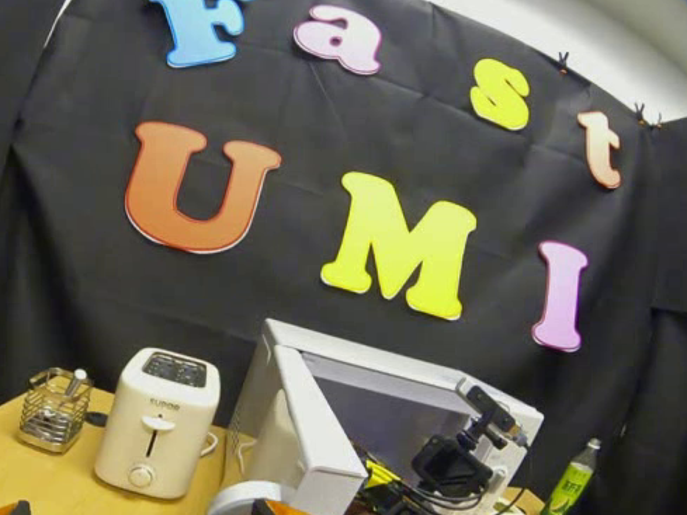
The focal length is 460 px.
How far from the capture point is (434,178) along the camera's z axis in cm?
102.1

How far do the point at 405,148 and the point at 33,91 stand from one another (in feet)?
2.717

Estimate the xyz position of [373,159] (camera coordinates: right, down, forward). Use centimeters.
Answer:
(7.7, -24.2, 98.1)

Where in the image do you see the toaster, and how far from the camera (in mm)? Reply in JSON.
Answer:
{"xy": [156, 423], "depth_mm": 389}

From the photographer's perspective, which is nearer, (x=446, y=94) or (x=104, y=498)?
(x=104, y=498)

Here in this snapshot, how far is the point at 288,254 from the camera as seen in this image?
0.902m

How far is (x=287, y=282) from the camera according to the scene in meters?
0.895

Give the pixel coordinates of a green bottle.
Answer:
(568, 484)

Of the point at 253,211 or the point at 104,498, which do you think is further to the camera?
the point at 253,211

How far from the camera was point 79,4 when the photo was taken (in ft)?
2.601

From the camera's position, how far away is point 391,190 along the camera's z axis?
98.4 centimetres

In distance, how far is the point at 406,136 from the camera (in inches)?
39.84

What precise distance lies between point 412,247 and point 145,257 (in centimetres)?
56.3

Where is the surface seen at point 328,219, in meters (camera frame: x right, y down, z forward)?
(-0.029, -0.088, 0.935)

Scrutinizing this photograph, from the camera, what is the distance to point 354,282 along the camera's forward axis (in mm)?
939

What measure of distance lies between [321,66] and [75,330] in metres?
0.861

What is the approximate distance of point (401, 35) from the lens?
104.2cm

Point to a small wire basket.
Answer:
(55, 410)

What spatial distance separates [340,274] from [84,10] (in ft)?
3.013
